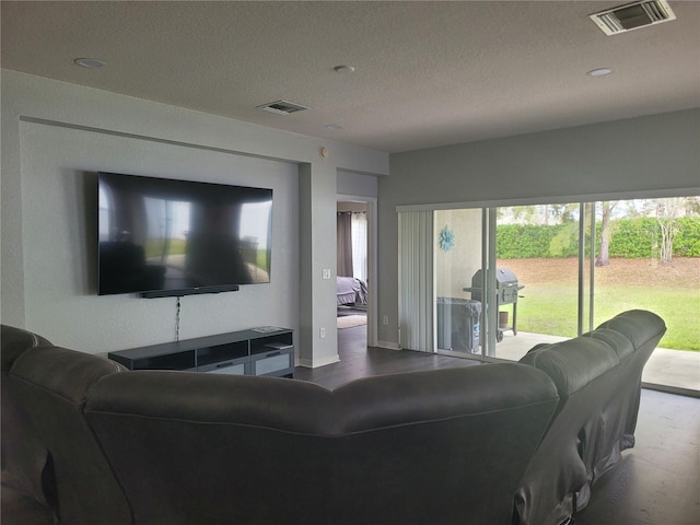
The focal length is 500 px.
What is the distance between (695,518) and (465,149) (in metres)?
4.37

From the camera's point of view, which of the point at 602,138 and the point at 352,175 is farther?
the point at 352,175

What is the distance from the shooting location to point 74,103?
3729 mm

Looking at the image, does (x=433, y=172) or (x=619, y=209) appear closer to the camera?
(x=619, y=209)

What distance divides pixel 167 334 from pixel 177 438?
3182mm

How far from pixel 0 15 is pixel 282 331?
3351 mm

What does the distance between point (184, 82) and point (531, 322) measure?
4.26 meters

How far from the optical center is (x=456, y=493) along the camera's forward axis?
1.68 meters

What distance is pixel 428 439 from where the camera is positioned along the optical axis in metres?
1.53

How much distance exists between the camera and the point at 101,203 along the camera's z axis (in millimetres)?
3902

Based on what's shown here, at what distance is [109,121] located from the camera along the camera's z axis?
12.9 ft

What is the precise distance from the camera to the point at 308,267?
5.66m

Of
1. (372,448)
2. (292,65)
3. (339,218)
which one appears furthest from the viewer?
(339,218)

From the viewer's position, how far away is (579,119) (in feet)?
15.9

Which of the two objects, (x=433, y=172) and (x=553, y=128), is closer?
(x=553, y=128)

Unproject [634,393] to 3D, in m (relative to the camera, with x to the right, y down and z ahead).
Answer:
(1.86, 0.85, 3.29)

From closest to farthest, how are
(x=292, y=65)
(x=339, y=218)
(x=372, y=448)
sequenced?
(x=372, y=448) < (x=292, y=65) < (x=339, y=218)

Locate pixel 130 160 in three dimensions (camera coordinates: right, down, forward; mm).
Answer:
(-1846, -861, 4246)

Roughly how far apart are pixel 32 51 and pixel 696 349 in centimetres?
579

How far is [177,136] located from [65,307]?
1.68m

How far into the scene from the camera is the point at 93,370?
1735 mm

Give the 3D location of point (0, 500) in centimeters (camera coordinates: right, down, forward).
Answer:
(-180, 123, 260)

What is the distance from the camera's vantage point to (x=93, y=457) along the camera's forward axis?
184 cm
